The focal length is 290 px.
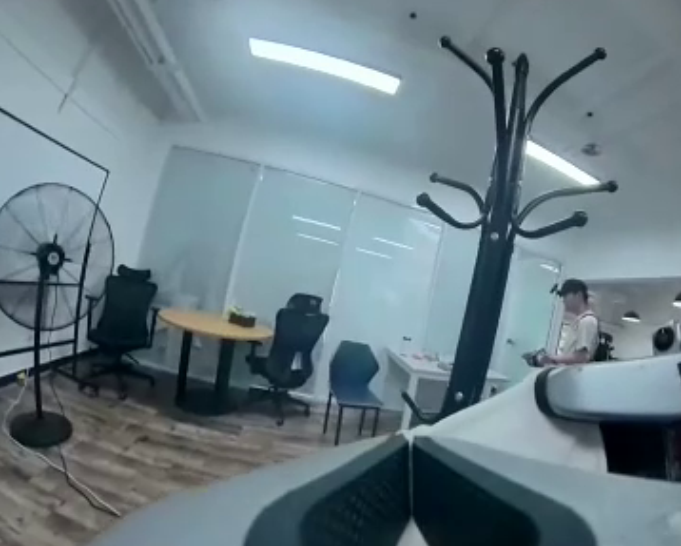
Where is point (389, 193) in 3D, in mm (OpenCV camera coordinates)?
(526, -910, 3160)

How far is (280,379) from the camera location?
2.35 metres

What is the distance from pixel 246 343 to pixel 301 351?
729 mm

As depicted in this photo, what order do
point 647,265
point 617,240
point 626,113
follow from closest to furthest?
point 626,113 < point 647,265 < point 617,240

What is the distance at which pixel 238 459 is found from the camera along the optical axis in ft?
5.43

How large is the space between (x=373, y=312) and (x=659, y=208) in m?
3.64

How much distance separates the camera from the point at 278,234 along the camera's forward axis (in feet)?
9.92

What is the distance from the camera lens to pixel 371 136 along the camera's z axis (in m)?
3.15

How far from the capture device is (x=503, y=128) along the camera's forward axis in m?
0.41

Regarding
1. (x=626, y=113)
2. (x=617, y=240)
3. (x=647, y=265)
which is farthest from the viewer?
(x=617, y=240)

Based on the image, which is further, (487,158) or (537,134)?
(487,158)

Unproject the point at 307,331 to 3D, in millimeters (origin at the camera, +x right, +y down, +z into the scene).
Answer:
(-292, 501, 2450)

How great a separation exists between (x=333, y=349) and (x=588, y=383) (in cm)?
305.3

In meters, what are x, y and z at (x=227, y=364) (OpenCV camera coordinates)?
(-1.008, 0.777, 2.434)

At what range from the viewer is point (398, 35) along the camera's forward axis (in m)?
2.24

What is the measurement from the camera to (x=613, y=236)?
264.6 cm

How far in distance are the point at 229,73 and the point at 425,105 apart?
2244mm

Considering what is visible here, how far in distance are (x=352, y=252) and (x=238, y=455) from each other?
85.10 inches

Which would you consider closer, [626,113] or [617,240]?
[626,113]

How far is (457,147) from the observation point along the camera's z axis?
3232mm

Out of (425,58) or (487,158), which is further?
(487,158)

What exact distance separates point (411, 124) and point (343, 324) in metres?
2.47

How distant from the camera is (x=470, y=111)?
276.1cm
